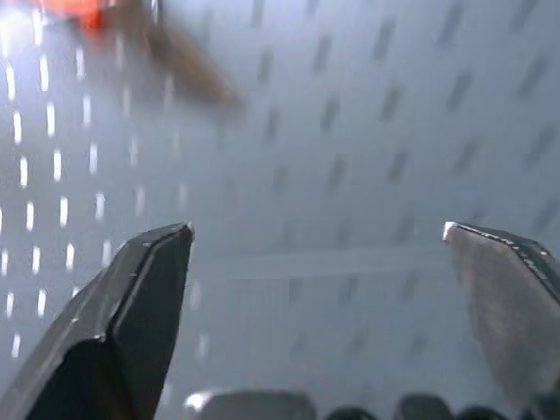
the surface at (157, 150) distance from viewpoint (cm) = 16.1
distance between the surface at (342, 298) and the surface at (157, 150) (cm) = 9.5
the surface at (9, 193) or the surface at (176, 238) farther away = surface at (9, 193)
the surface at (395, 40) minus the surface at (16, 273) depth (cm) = -3.3
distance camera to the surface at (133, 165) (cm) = 16.3
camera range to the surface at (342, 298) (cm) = 14.5
